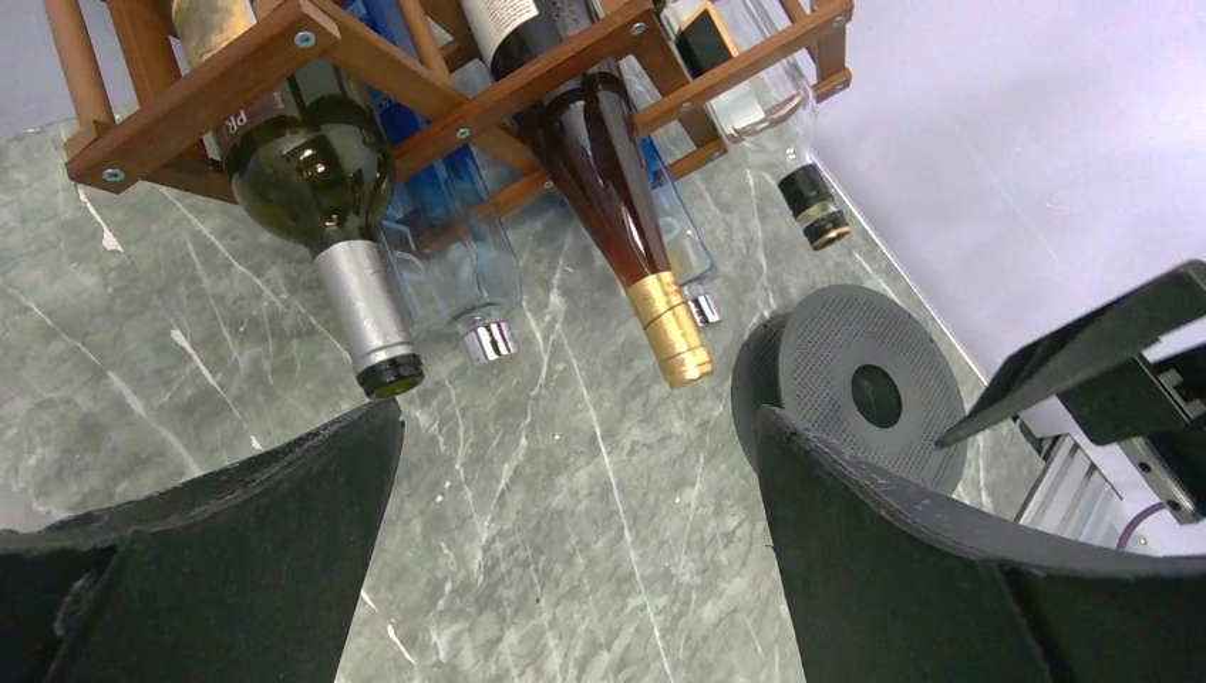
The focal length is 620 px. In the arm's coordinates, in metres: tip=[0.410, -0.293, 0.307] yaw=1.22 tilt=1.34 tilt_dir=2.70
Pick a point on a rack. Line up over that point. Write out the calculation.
Rack: at (148, 148)
Going straight down, the gripper lands at: (419, 546)
Error right in the image ≈ -0.148 m
Error up in the image ≈ 0.127 m
Image right, in the arm's axes = (cos(yaw), sin(yaw)) = (cos(1.22), sin(1.22)) = (0.344, 0.939)
Image up, in the arm's axes = (-sin(yaw), cos(yaw)) = (-0.939, 0.344)
Move = error right · image right + error up · image up = -0.148 · (0.344, 0.939) + 0.127 · (-0.939, 0.344) = (-0.170, -0.095) m
Goal = tip + move = (0.410, -0.293) + (-0.170, -0.095) = (0.240, -0.388) m
Length of the move = √((-0.170)² + (-0.095)²) = 0.195 m
Already lined up (within 0.02 m)? 0.195 ≥ 0.02, so no
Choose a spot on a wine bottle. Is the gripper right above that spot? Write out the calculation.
Wine bottle: at (303, 152)
Going straight down, the gripper lands at: (419, 546)
Error right in the image ≈ -0.092 m
Error up in the image ≈ 0.142 m
Image right, in the arm's axes = (cos(yaw), sin(yaw)) = (cos(1.22), sin(1.22)) = (0.344, 0.939)
Image up, in the arm's axes = (-sin(yaw), cos(yaw)) = (-0.939, 0.344)
Move = error right · image right + error up · image up = -0.092 · (0.344, 0.939) + 0.142 · (-0.939, 0.344) = (-0.165, -0.038) m
Goal = tip + move = (0.410, -0.293) + (-0.165, -0.038) = (0.245, -0.331) m
Length of the move = √((-0.165)² + (-0.038)²) = 0.169 m
Lined up (within 0.02 m)? 0.169 ≥ 0.02, so no
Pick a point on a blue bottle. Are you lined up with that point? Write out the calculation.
Blue bottle: at (445, 248)
Going straight down, the gripper lands at: (419, 546)
Error right in the image ≈ -0.017 m, after correcting for the viewing angle (in raw pixels, the point is right of the landing spot)
Error up in the image ≈ 0.164 m
Image right, in the arm's axes = (cos(yaw), sin(yaw)) = (cos(1.22), sin(1.22)) = (0.344, 0.939)
Image up, in the arm's axes = (-sin(yaw), cos(yaw)) = (-0.939, 0.344)
Move = error right · image right + error up · image up = -0.017 · (0.344, 0.939) + 0.164 · (-0.939, 0.344) = (-0.160, 0.040) m
Goal = tip + move = (0.410, -0.293) + (-0.160, 0.040) = (0.250, -0.253) m
Length of the move = √((-0.160)² + 0.040²) = 0.165 m
Lined up (within 0.02 m)? 0.165 ≥ 0.02, so no
